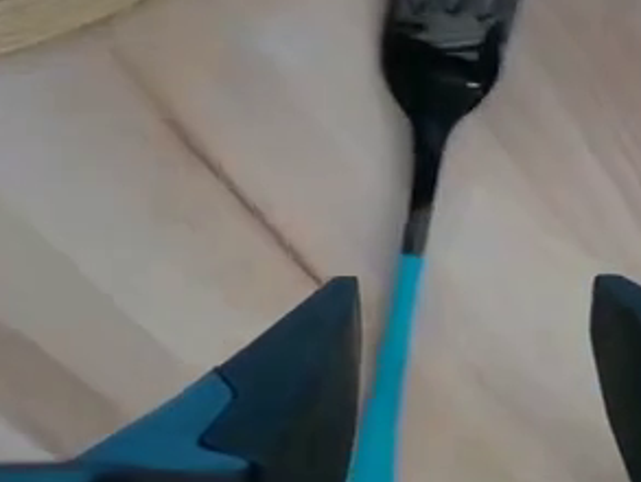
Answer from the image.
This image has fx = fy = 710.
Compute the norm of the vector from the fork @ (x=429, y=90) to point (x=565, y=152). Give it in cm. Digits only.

3.4

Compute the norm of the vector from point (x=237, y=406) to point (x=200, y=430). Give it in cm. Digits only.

0.5

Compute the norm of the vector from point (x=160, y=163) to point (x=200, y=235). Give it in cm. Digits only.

1.9

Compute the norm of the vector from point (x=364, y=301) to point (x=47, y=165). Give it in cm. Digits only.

7.7

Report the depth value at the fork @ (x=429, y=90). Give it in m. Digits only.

0.148

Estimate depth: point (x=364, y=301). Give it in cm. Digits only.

17.3

